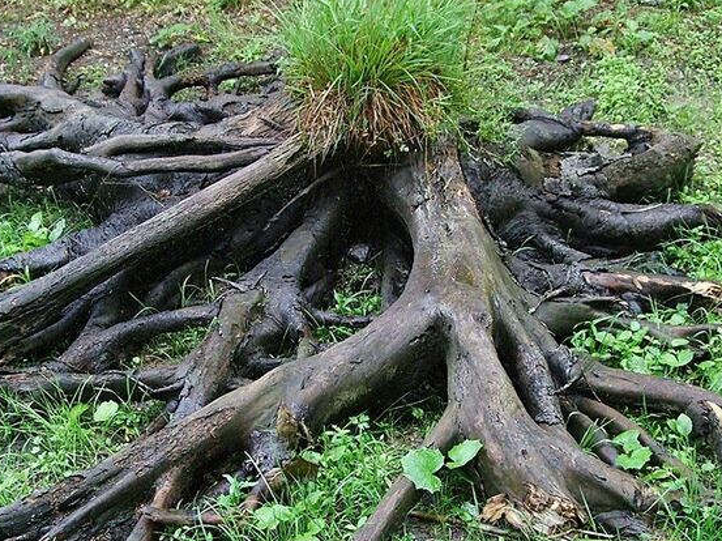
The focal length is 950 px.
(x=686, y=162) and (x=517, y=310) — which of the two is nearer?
(x=517, y=310)

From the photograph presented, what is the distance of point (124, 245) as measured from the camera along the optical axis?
4.17 m

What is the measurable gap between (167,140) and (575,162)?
84.6 inches

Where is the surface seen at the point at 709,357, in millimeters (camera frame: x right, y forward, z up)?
(1486, 4107, -371)

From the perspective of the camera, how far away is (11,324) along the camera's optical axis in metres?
4.05

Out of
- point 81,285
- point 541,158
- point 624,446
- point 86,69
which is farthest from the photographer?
point 86,69

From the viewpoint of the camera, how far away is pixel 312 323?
4.29 meters

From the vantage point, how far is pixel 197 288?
15.0 feet

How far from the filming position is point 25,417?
394cm

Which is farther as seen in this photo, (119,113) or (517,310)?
(119,113)

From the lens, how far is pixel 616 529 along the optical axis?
3.23 metres

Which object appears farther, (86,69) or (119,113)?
(86,69)

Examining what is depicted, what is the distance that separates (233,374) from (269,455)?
57 cm

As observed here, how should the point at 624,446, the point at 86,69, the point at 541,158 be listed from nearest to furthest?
the point at 624,446
the point at 541,158
the point at 86,69

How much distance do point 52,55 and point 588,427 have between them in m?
4.98

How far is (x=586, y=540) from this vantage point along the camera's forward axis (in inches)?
127

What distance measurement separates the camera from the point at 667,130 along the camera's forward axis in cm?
564

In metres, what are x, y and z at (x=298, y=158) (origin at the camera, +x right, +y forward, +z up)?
(-0.29, 4.38, 0.52)

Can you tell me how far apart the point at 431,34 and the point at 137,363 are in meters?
2.05

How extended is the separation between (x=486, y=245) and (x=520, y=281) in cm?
36

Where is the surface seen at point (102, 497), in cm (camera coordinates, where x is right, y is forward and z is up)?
(-91, 327, -79)

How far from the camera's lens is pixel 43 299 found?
405cm

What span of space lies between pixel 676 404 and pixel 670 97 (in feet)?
9.82
